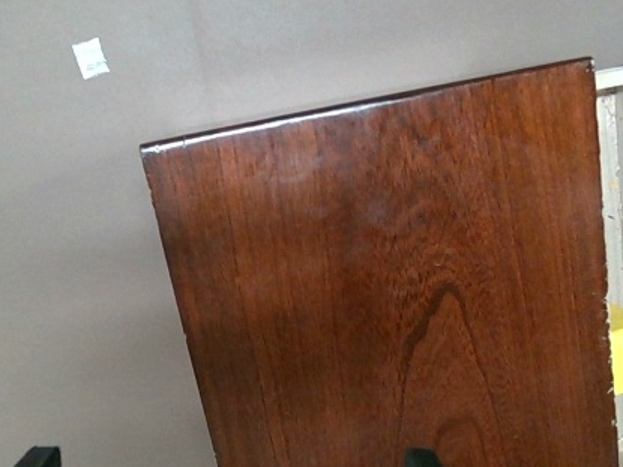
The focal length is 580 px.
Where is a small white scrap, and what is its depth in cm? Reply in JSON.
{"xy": [90, 59], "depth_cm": 50.0}
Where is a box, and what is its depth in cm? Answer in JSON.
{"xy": [400, 326], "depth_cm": 34.8}
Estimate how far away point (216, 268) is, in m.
0.333
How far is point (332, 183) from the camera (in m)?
0.326
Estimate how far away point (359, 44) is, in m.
0.510
